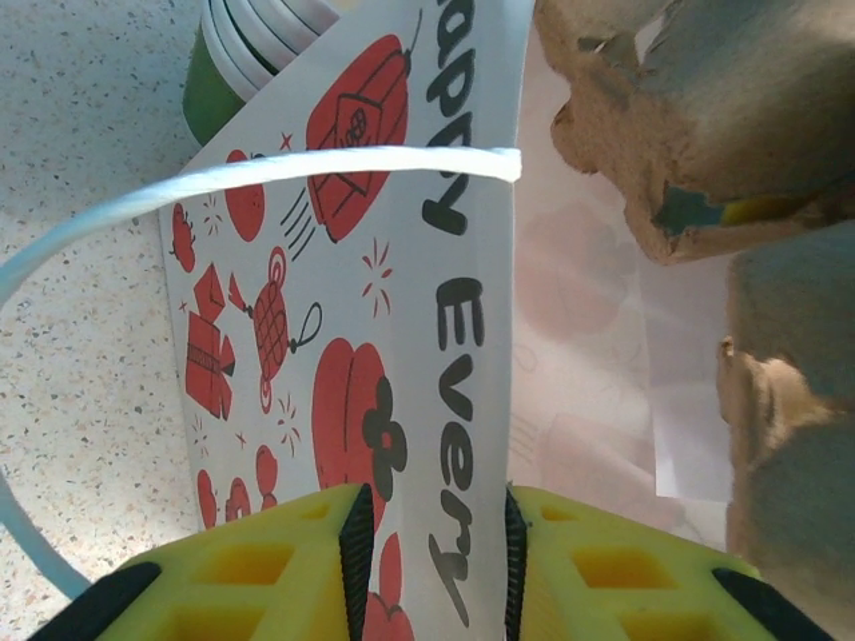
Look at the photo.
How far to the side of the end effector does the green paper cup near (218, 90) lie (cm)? That's 10 cm to the left.
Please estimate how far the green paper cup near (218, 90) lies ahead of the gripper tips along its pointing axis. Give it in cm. About 19 cm along the axis.
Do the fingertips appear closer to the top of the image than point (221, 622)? Yes.
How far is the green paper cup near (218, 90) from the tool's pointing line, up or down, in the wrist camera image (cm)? Jog 6 cm up.
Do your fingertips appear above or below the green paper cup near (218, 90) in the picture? The fingertips appear below the green paper cup near (218, 90) in the picture.
